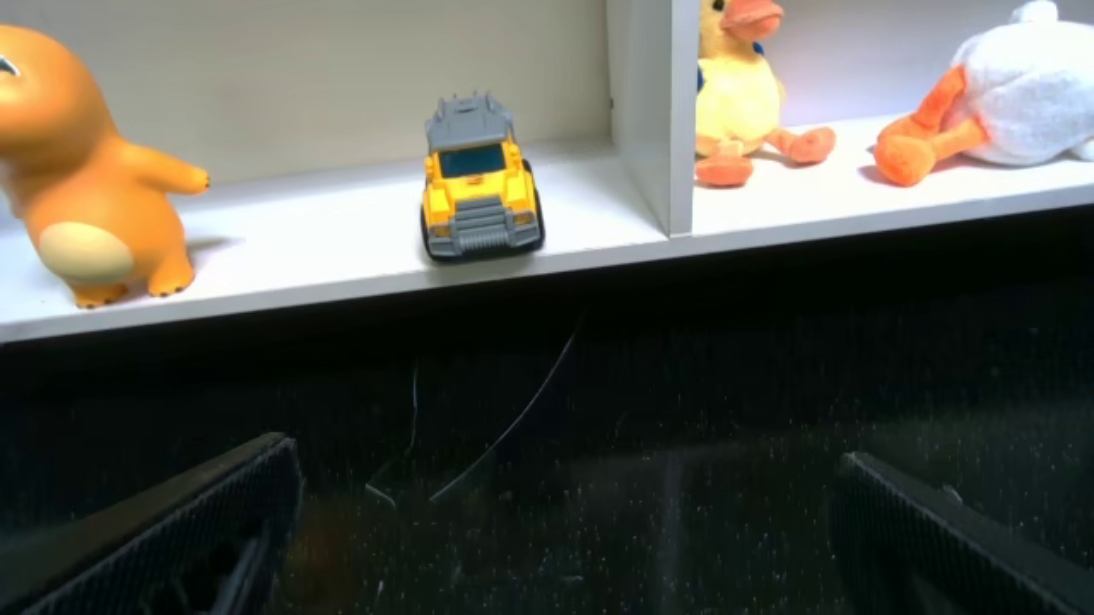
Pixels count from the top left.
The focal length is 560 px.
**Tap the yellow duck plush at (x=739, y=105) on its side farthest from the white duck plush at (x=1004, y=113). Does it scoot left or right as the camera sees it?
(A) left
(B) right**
(B) right

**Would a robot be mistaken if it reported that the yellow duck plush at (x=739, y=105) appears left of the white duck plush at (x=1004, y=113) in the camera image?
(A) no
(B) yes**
(A) no

